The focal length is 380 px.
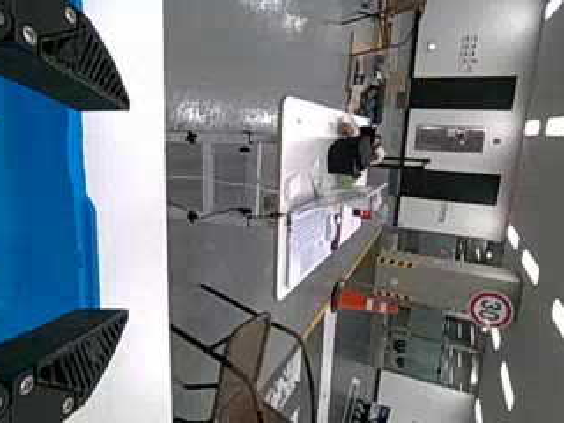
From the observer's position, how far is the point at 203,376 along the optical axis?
2.191 metres

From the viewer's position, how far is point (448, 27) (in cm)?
874.4

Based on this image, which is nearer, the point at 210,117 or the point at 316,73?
the point at 210,117

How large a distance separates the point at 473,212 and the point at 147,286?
9702 mm

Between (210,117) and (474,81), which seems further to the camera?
(474,81)

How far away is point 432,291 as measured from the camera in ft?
24.754

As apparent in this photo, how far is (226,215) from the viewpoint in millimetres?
1258

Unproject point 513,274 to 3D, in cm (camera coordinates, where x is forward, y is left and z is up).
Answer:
(732.7, -434.7, -118.0)

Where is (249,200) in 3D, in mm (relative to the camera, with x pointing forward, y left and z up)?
(2408, 209, 72)

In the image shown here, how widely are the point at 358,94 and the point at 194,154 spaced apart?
3.285m

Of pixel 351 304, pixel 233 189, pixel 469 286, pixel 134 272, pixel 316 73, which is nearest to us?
pixel 134 272

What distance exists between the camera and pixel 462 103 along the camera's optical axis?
891.2 centimetres

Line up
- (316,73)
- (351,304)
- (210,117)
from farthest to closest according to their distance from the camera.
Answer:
(351,304) → (316,73) → (210,117)

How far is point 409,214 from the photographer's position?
9654 mm

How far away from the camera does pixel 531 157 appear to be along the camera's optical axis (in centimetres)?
754.1

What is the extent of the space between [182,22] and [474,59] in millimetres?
8843

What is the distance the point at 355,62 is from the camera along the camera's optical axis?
4344 millimetres

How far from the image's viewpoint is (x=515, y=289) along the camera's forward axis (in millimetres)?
7025

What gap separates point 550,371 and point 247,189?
16.280 ft

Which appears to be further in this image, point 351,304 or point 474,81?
point 474,81

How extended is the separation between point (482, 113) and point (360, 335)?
5758mm

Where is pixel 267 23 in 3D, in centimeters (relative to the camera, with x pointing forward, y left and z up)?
(237.9, 9.6, 118.0)

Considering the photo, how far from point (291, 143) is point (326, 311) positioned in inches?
155.16
